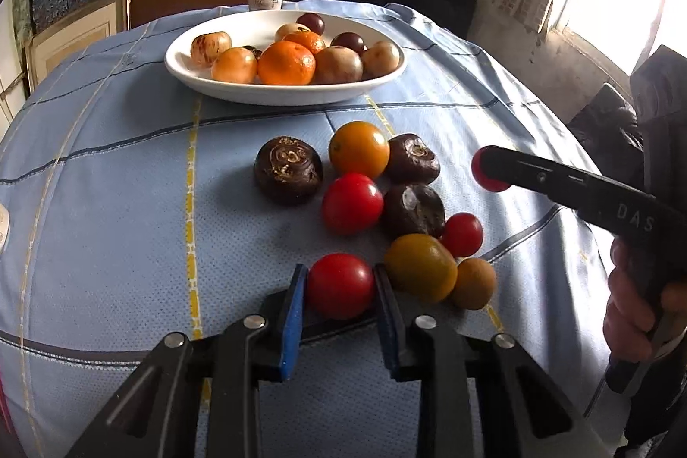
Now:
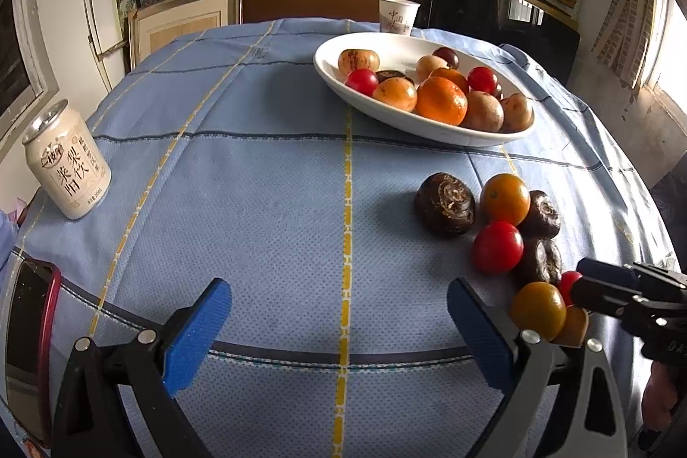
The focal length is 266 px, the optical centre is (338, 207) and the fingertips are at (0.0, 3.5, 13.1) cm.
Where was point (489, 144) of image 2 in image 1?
[349, 97]
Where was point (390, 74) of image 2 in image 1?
[231, 50]
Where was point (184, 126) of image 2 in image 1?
[60, 151]
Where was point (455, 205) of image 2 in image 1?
[290, 167]
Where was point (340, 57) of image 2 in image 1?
[191, 45]
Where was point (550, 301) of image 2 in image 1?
[426, 255]
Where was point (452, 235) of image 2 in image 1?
[298, 200]
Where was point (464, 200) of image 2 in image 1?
[302, 160]
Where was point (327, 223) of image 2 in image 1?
[171, 215]
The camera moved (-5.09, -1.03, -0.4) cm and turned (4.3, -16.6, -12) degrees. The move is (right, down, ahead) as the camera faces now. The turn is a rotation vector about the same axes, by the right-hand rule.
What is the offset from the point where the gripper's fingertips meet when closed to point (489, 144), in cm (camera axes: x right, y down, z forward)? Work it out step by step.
In image 1: (349, 97)
Lens distortion: too large to triangulate
Depth ≈ 19.6 cm
Right of the camera ≈ 12.9 cm
Down from the camera ≈ -5.4 cm
From the fingertips = (right, down, depth) - fingertips = (12.9, -5.4, 19.6) - (0.0, 3.5, 13.1) = (12.9, -8.9, 6.5) cm
If I closed now, would that point be between the fingertips? no
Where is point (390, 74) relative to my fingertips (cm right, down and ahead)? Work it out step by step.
In image 1: (231, 50)
Lens distortion: too large to triangulate
Depth ≈ 23.9 cm
Right of the camera ≈ 5.1 cm
Down from the camera ≈ -13.3 cm
From the fingertips = (right, down, depth) - fingertips = (5.1, -13.3, 23.9) - (0.0, 3.5, 13.1) = (5.1, -16.8, 10.8) cm
If I closed now, would that point be between the fingertips? no
